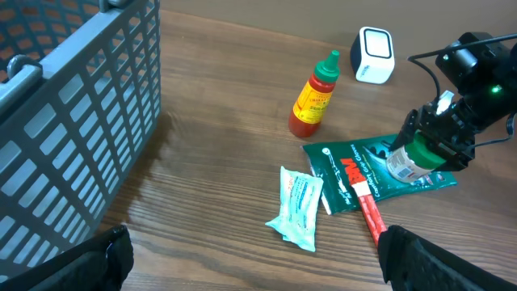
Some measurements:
1. Set the gripper width for the yellow label at 311,104: how wide is it?
About 2.1 inches.
2. Which is the far one, the basket at 79,45 or the barcode at 402,174?
The barcode.
